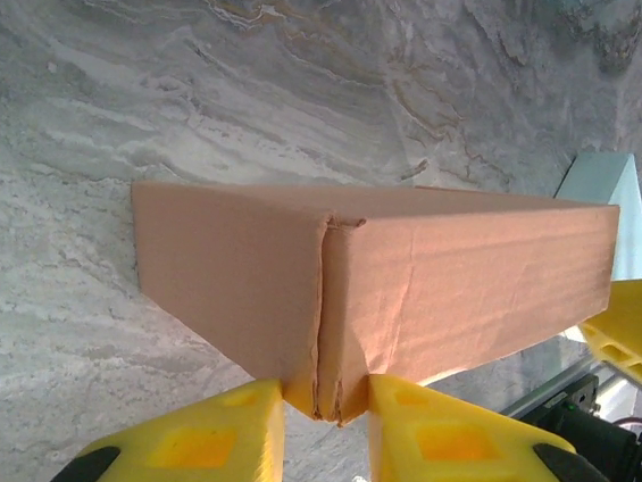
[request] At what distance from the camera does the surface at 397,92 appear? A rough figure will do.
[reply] 23 cm
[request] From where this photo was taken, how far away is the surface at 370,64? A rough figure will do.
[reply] 21 cm
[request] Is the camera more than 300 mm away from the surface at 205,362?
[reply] no
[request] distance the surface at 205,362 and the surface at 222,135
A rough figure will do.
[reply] 9 cm
